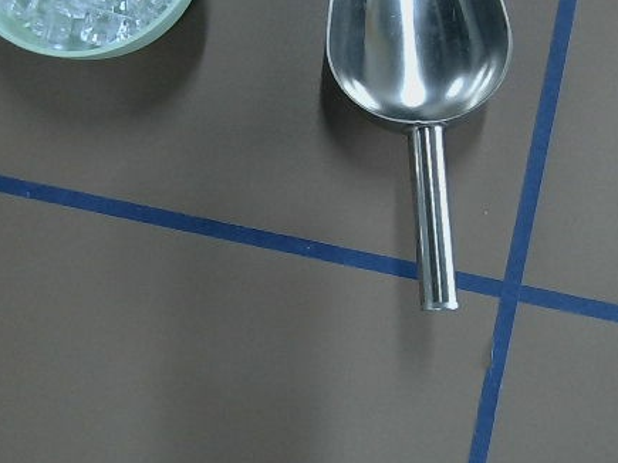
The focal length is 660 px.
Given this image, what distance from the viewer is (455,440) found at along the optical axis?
1.228 ft

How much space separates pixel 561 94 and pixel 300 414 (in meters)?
0.239

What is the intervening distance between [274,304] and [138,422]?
0.339 ft

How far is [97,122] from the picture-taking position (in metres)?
0.393

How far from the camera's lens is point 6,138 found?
0.397 metres

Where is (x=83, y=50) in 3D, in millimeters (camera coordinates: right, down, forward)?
(-122, -98, 355)

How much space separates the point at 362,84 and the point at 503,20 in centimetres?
8.1

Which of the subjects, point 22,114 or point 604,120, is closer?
point 604,120

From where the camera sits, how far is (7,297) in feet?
1.293

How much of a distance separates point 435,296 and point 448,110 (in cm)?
9.9

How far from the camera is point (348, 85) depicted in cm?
34.6

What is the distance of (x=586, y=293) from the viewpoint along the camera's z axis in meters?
0.371

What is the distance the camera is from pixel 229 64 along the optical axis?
388mm

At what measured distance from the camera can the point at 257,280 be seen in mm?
384

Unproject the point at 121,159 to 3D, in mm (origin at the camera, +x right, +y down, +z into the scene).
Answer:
(-111, -43, 391)
